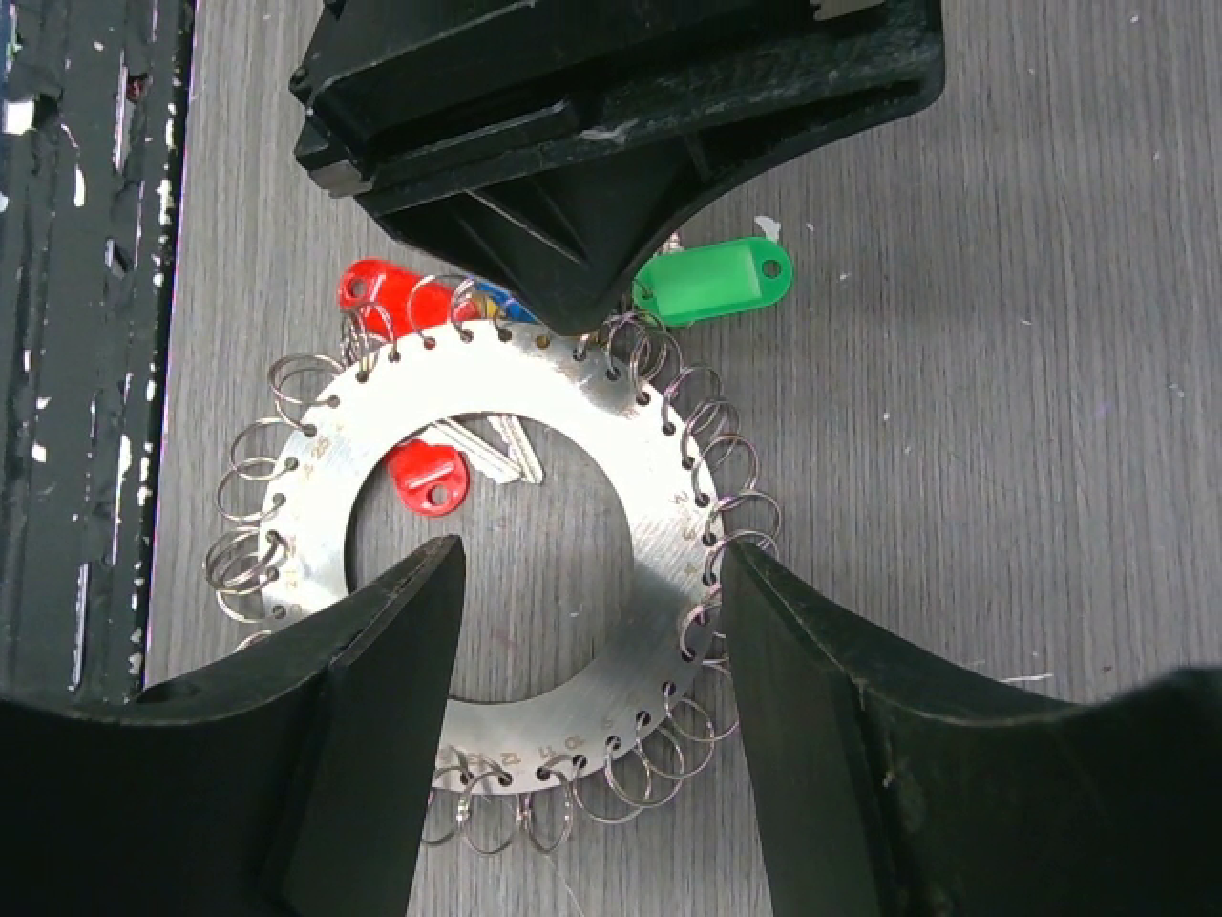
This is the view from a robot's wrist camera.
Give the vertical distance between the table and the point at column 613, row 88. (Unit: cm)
12.0
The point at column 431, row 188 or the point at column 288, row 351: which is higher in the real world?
point at column 431, row 188
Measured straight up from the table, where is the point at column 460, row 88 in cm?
12.8
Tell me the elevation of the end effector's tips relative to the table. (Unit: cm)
7.8
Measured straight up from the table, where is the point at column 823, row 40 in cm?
13.2
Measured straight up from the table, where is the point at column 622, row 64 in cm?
12.3
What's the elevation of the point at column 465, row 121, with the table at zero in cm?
11.6
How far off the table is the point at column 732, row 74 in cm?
12.8
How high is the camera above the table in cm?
22.8
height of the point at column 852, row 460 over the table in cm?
0.0
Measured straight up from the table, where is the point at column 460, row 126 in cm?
11.6
